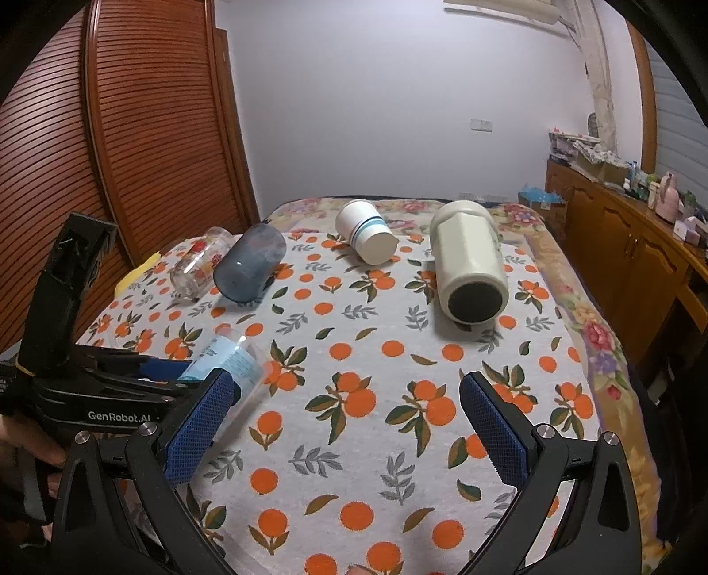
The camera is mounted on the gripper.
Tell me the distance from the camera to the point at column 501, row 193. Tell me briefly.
184.4 centimetres from the camera.
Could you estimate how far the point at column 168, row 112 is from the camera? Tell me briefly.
Somewhere near 72.3 centimetres.
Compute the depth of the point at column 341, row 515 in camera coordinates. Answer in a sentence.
I'd estimate 13.4 centimetres.
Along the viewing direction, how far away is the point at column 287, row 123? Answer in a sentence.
That's 189.1 centimetres.
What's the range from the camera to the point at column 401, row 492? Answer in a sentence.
It's roughly 14.4 centimetres from the lens.
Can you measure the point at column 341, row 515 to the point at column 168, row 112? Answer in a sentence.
They're about 125.8 centimetres apart.
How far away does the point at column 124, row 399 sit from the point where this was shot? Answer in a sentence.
It's 8.9 centimetres away.
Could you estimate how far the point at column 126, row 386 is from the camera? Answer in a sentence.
It's 10.9 centimetres away.
